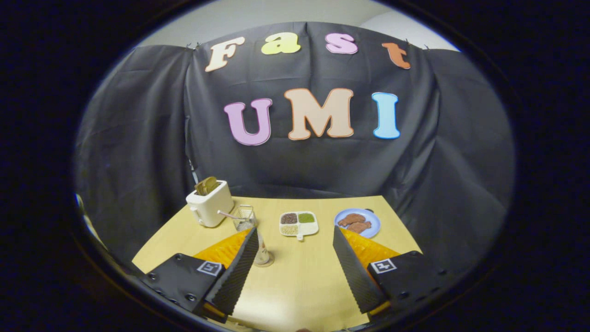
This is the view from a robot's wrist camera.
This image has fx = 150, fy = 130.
**which one closer to camera, the spot at pixel x=185, y=94 or the toaster near x=210, y=203?**
toaster near x=210, y=203

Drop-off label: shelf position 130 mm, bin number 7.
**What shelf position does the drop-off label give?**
The label gives a shelf position of 130 mm.

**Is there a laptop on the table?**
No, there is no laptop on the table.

**is the spot at pixel x=400, y=87 more distant from the lens than the spot at pixel x=215, y=75**
No

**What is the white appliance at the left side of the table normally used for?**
Toasting bread

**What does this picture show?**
A fisheye view past two gripper jaws shows a light wooden table with a toaster, a sectioned dish and a blue plate, in front of a black curtain with colourful letters spelling "Fast UMI".

**What's the depth of the spot at pixel x=225, y=164 in this frame in inches? Round it. Just the number.**
38

